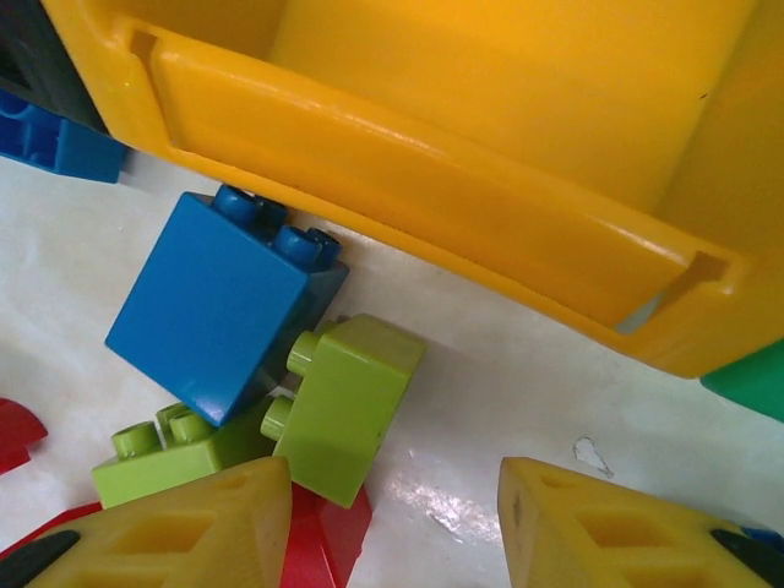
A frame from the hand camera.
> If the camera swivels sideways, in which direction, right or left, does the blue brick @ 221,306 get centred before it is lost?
Left.
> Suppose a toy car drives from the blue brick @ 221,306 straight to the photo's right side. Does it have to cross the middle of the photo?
Yes.
